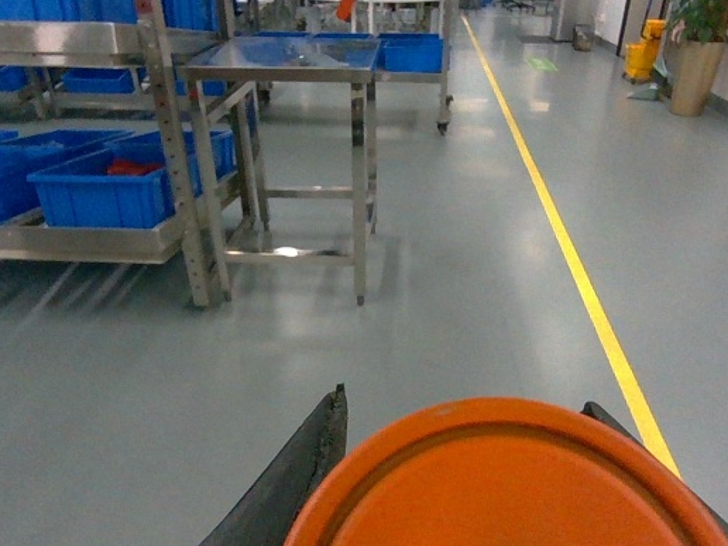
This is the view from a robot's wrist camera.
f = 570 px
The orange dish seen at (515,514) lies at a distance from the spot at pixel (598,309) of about 202.7 cm.
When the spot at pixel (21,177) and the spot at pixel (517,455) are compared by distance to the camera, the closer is the spot at pixel (517,455).
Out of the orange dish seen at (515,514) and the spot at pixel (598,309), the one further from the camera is the spot at pixel (598,309).
